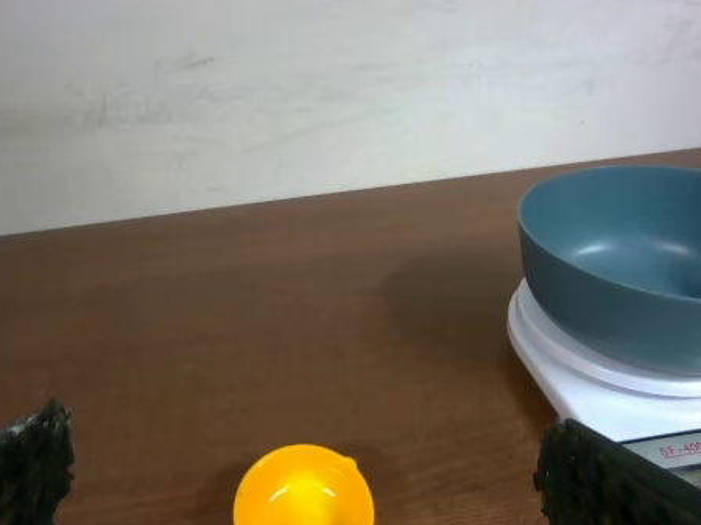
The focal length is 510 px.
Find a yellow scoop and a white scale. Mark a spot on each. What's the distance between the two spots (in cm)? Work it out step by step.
Yellow scoop: at (304, 493), depth: about 25.2 cm
White scale: at (689, 421), depth: about 26.5 cm
Offset across the image: about 20.6 cm
Depth offset = 26.5 - 25.2 = 1.3 cm
Straight-line distance = sqrt(offset across the image^2 + depth offset^2) = sqrt(20.6^2 + 1.3^2) = 20.6 cm
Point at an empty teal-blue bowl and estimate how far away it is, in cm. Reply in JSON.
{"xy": [669, 267], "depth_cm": 35.1}
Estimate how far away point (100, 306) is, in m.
0.46
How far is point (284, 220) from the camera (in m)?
0.58
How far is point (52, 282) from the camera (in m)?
0.50
